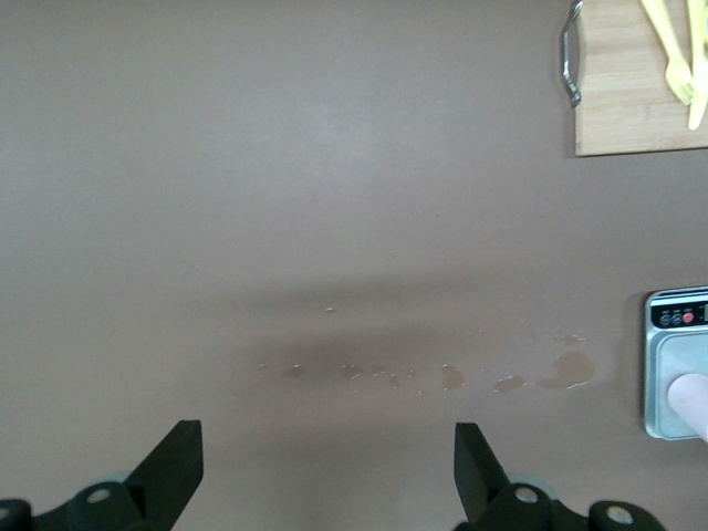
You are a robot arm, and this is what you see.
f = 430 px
the spot at pixel (x=53, y=105) behind the spot at pixel (x=188, y=485) (depth): 36.1 cm
camera-to-spot at pixel (x=488, y=246) distance: 54.0 cm
the spot at pixel (x=583, y=383) z distance from camera: 57.3 cm
camera depth of the spot at pixel (x=207, y=218): 52.5 cm
